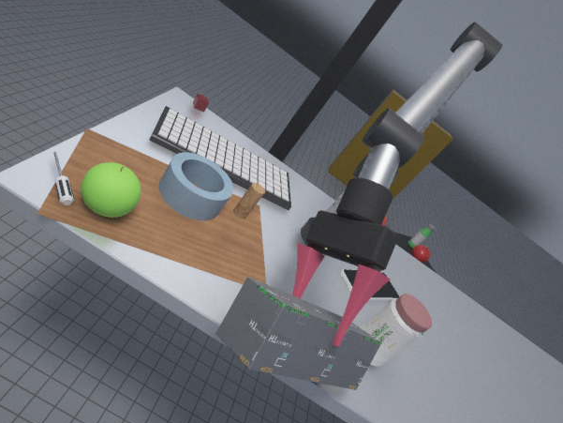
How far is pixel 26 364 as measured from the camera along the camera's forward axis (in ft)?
3.077

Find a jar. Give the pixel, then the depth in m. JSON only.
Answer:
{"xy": [397, 326], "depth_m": 0.580}

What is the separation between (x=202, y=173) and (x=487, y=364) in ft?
2.334

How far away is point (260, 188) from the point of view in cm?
68.9

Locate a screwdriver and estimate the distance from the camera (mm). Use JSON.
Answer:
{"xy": [63, 186], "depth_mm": 506}

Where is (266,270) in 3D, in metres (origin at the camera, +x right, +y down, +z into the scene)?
(-0.024, 0.096, 0.646)

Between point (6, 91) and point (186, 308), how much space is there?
1.530m

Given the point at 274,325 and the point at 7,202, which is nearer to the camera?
the point at 274,325

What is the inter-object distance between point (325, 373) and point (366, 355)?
73 mm

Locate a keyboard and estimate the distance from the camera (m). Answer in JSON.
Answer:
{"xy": [223, 154], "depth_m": 0.797}

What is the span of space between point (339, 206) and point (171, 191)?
0.882 feet

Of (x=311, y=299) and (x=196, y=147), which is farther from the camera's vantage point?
(x=196, y=147)

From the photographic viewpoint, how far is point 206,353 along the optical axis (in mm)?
1241

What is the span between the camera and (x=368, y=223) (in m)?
0.464

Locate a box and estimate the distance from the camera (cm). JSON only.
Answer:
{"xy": [294, 338], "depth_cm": 40.6}

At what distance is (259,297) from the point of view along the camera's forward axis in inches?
15.96

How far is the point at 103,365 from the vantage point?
3.402 ft

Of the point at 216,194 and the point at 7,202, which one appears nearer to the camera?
the point at 7,202

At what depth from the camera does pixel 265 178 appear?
2.732 ft

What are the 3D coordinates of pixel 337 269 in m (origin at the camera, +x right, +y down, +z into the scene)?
(0.109, 0.112, 0.771)

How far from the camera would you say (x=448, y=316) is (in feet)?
2.949
